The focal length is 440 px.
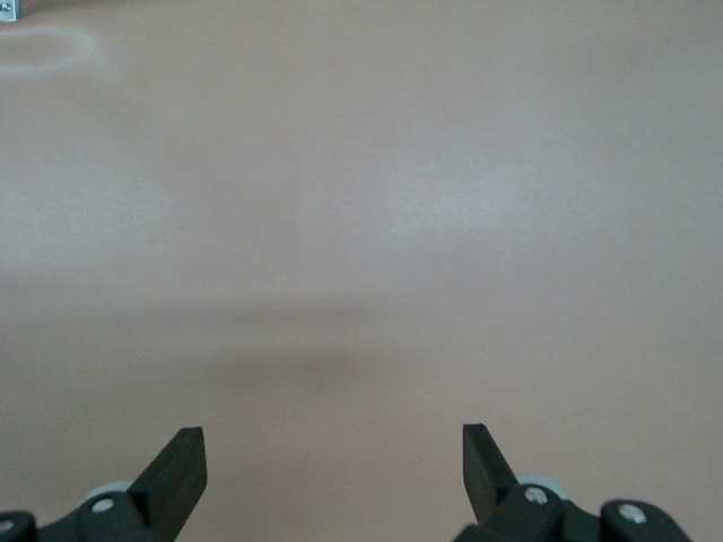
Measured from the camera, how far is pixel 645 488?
628 mm

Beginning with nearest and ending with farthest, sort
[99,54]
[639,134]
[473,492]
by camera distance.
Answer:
[473,492], [639,134], [99,54]

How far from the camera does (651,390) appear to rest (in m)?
0.62

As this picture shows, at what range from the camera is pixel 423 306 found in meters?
0.63

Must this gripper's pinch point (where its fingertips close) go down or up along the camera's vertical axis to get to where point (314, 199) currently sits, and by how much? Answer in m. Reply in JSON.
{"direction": "up", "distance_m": 0.166}

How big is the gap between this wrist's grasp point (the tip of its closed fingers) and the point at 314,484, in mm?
565

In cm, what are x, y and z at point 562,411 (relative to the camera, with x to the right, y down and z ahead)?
(28.6, 20.1, 62.8)

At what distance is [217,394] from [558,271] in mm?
533

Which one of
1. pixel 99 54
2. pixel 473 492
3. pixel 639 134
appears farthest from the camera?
pixel 99 54

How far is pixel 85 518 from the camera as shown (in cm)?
9.9

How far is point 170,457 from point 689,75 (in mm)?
750

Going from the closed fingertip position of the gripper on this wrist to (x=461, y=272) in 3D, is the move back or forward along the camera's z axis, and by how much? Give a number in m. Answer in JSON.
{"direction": "forward", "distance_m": 0.460}

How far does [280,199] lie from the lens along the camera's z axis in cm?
63.4

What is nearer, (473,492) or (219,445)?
(473,492)

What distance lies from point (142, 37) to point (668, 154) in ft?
2.50

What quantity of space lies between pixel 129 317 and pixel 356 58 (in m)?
0.51

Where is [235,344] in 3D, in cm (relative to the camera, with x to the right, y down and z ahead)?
(-19.3, 10.8, 65.4)

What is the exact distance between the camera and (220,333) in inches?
25.75

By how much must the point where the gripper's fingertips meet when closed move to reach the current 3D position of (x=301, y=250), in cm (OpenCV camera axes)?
(-8.1, -9.3, 47.4)

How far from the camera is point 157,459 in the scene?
0.13m

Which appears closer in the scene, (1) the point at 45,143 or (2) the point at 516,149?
(2) the point at 516,149

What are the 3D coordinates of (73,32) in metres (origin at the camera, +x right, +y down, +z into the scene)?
(-0.427, -0.355, 0.638)

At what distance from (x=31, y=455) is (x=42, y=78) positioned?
1.909 feet

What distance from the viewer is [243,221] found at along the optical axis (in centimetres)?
64.0

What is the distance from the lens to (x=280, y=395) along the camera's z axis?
654 mm

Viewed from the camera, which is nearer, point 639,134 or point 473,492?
point 473,492

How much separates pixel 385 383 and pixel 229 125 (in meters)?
0.44
